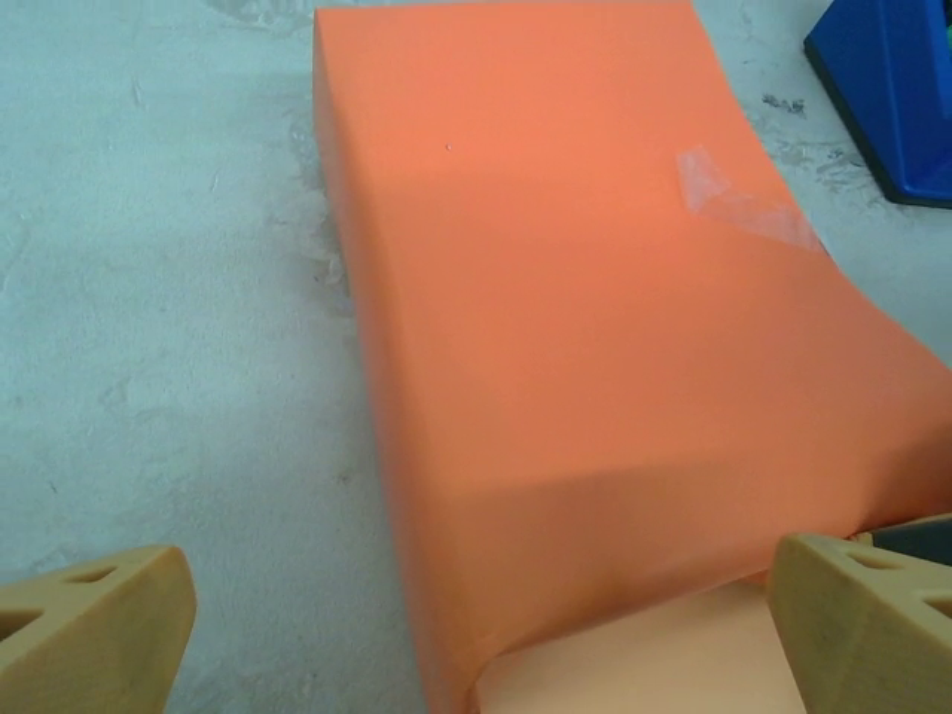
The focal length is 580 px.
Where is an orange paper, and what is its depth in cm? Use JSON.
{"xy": [629, 387], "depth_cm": 15.0}
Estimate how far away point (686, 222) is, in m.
0.184
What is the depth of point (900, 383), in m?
0.166
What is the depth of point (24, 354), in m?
0.193
